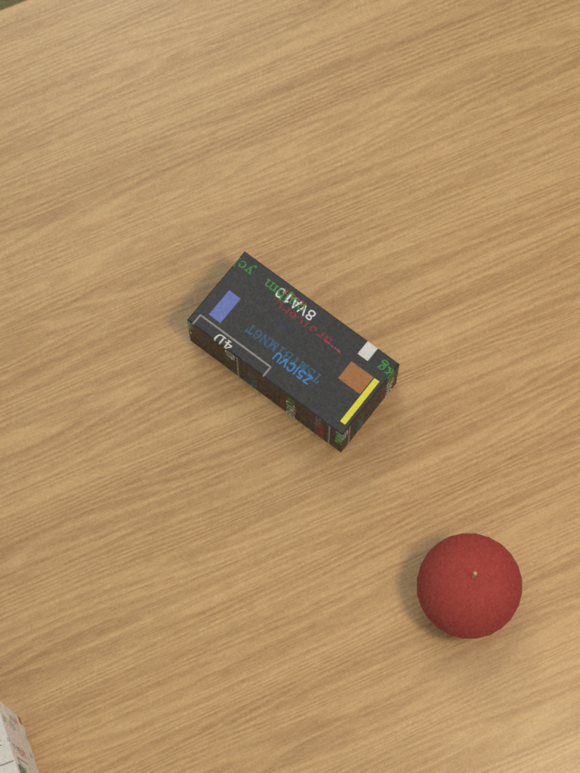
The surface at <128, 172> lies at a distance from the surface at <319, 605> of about 0.35 meters.
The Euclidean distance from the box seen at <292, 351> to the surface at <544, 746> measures 0.32 meters.
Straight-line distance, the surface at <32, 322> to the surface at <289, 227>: 0.20 meters.
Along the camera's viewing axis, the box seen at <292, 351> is 1.26 meters out.
